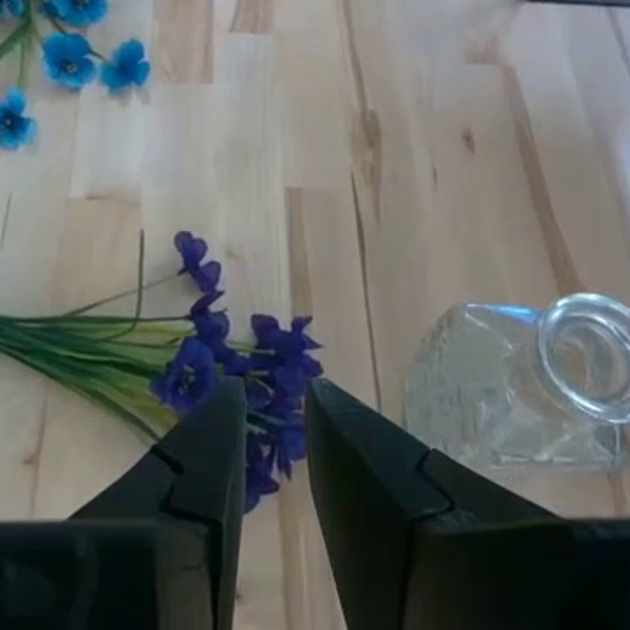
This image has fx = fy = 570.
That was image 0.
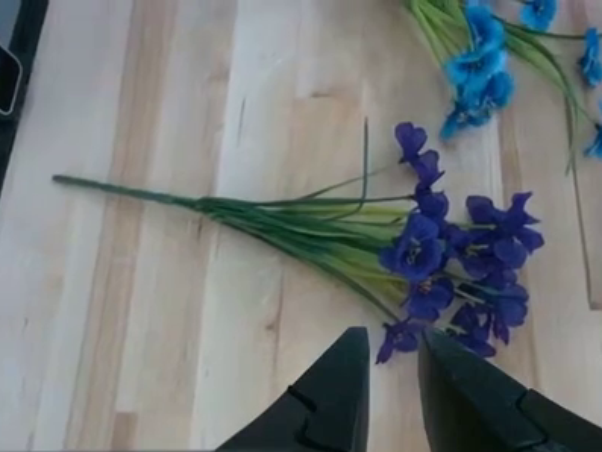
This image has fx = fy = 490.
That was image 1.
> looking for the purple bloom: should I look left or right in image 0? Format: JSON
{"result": "left"}
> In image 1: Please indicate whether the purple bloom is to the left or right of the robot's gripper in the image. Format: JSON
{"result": "right"}
